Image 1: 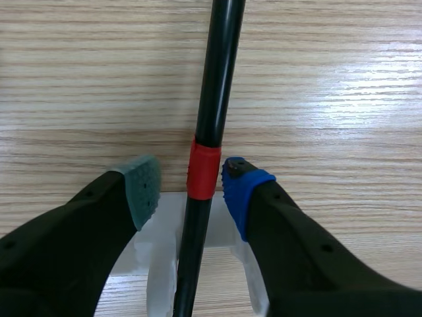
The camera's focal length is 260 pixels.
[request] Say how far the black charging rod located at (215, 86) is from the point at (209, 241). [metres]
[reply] 0.099 m.
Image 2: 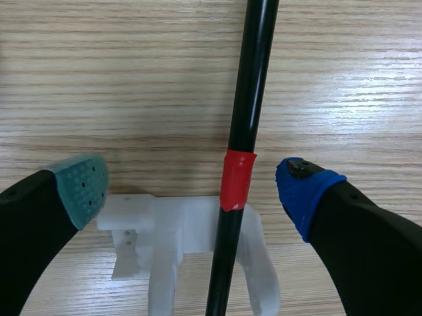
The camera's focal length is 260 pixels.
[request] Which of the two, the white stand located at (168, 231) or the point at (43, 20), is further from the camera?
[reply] The white stand located at (168, 231).
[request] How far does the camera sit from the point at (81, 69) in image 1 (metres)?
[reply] 0.121 m.
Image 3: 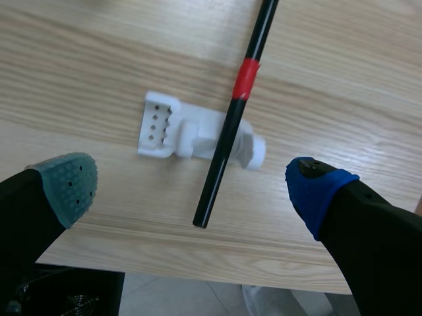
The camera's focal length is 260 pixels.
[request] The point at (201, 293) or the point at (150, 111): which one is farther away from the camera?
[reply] The point at (201, 293).
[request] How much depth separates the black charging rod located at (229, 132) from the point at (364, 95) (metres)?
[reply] 0.043 m.
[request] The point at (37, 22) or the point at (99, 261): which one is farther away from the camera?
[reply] The point at (99, 261).
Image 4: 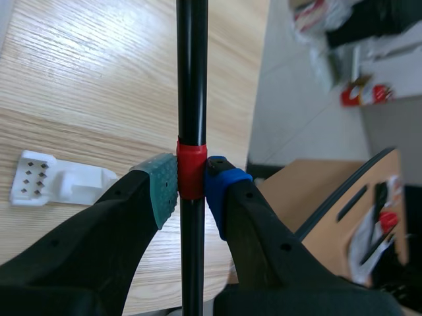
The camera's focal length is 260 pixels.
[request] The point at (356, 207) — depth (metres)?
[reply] 0.622 m.
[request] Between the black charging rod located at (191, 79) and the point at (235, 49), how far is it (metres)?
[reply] 0.326 m.
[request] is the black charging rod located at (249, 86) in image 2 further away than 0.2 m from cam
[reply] Nope.
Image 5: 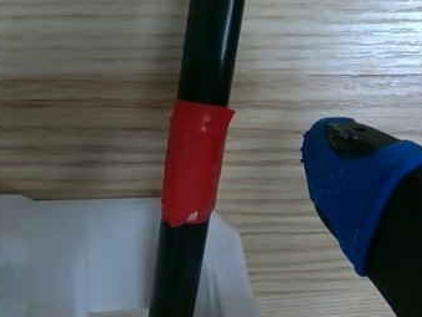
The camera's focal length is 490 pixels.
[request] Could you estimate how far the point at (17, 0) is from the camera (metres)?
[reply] 0.116 m.
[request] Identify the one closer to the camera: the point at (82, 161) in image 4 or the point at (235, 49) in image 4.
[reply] The point at (82, 161) in image 4.
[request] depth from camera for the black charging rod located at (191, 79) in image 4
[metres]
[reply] 0.104 m.
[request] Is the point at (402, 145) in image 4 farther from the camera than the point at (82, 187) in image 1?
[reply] Yep.
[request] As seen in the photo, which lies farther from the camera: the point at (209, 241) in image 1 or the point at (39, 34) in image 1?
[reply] The point at (209, 241) in image 1.
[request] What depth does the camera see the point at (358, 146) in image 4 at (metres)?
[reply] 2.186 m.
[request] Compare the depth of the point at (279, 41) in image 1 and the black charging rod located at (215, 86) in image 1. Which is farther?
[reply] The point at (279, 41) in image 1.
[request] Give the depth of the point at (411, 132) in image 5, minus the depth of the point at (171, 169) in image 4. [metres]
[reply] 0.046 m.
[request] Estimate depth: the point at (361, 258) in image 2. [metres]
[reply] 0.075 m.
